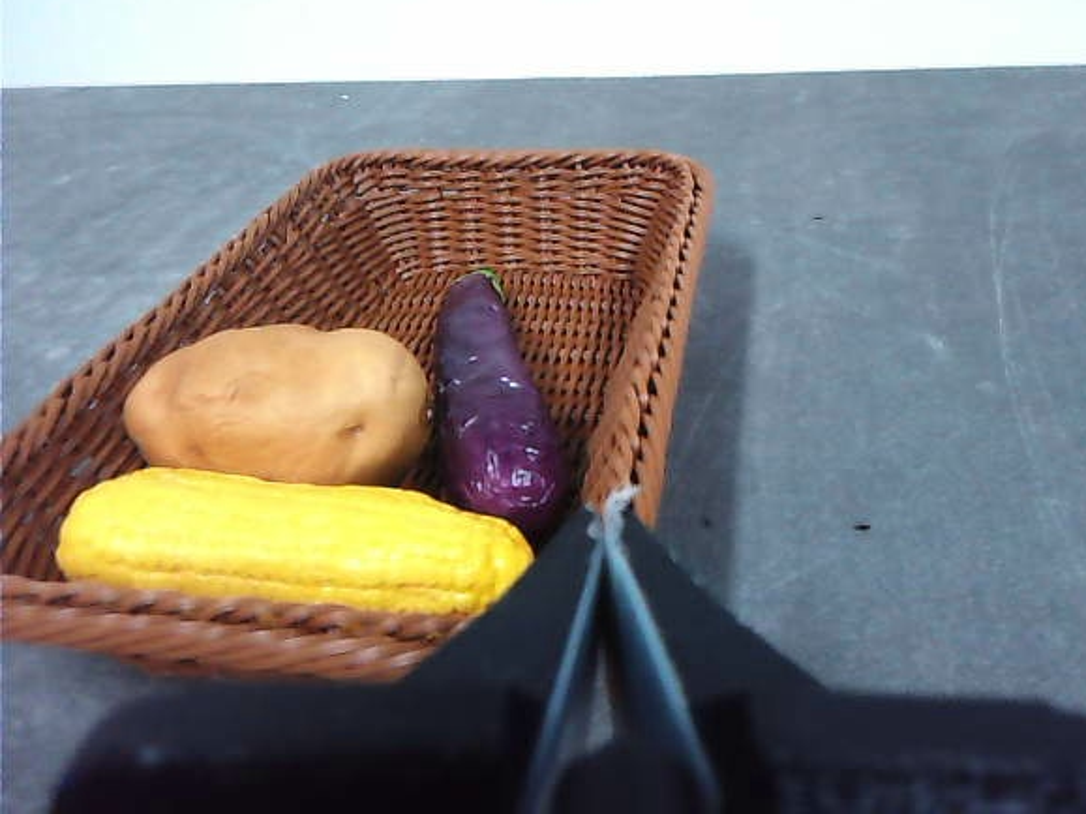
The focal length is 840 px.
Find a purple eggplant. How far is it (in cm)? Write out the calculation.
Pixel: (497, 413)
Edge pixels: (436, 425), (543, 399)
Size in pixels = sqrt((543 - 436)^2 + (425 - 399)^2) = 110 px
True size: about 3.5 cm
Depth = focal length * true size / size in pixels = 840 * 3.5 / 110 = 26.7 cm
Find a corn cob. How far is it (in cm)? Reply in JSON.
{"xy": [291, 542], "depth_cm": 22.5}
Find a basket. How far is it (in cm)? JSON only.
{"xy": [565, 233], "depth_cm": 41.1}
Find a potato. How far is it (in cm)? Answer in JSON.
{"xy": [278, 402], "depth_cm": 24.9}
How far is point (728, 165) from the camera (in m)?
0.549
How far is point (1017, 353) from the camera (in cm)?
36.4
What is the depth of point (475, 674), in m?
0.080
